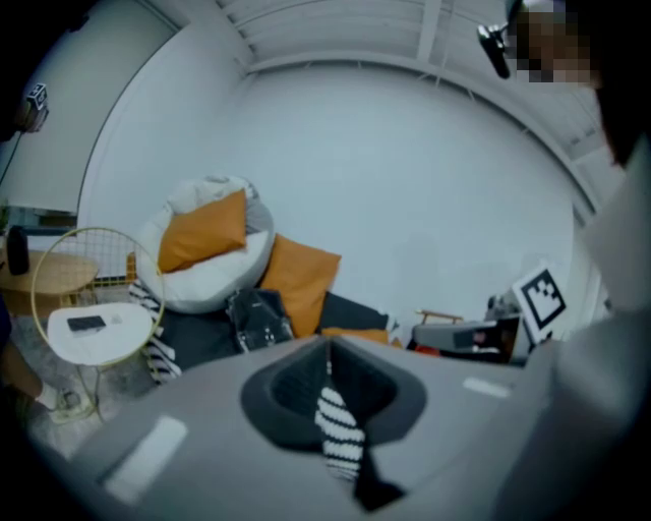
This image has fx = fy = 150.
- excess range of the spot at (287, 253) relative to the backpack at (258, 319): 20.5 cm.
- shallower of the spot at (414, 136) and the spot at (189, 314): The spot at (189, 314).
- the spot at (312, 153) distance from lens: 90.9 cm.
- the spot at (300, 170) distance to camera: 93.1 cm.
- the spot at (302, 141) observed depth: 92.1 cm.
